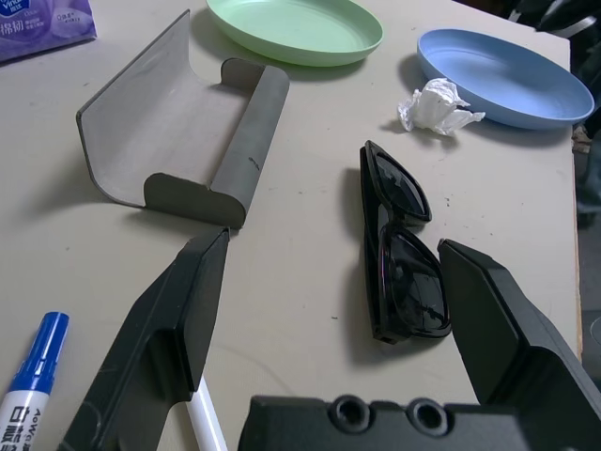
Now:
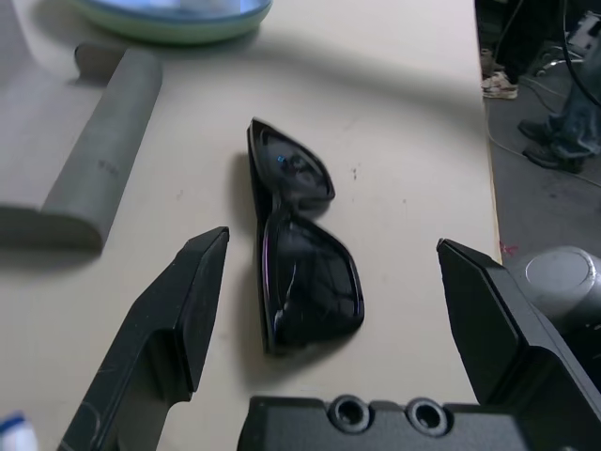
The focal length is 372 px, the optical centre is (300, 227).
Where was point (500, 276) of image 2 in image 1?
on the gripper
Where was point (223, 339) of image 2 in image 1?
[333, 320]
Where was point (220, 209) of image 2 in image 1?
[332, 213]
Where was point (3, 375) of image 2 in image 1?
hidden
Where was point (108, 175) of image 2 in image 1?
[254, 169]
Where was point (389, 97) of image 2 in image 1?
[482, 137]
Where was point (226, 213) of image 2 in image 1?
[337, 217]
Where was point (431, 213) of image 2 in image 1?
[515, 249]
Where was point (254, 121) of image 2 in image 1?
[369, 143]
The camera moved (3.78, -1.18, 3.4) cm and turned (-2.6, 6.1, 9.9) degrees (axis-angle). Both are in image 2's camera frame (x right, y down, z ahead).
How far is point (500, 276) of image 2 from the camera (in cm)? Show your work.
Same point in image 1: it moves with the camera, so can't triangulate
Depth ≈ 9.5 cm
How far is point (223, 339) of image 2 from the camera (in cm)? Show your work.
Same point in image 1: (333, 320)
Lens distortion: small
Corrected for the turn = (333, 320) rotated by (2.6, -6.1, -9.9) degrees = (307, 298)
Parallax in x = 307 - 223 = 84 px
Pixels from centre = 307 - 300 = 7 px
Depth = (focal length · move right - pixels from centre · move ahead) / parallax = (372 · 3.78 - 7 · 3.4) / 84 = (1406.16 - 23.8) / 84 = 1382.36 / 84 = 16.5 cm
